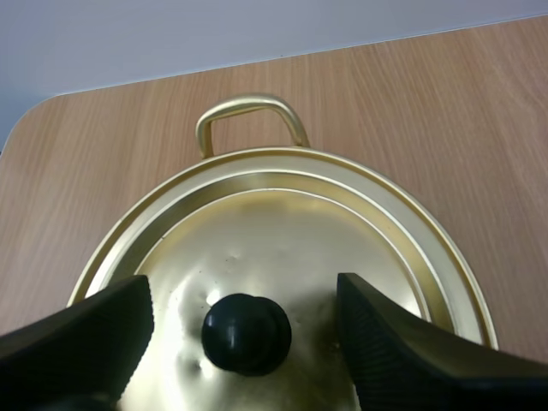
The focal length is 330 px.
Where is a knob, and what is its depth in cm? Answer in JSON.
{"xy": [245, 332], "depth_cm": 10.2}
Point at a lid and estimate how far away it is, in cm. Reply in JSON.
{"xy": [282, 218], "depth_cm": 14.9}
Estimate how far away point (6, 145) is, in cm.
32.0
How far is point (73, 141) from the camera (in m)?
0.30
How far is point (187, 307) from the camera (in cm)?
13.8
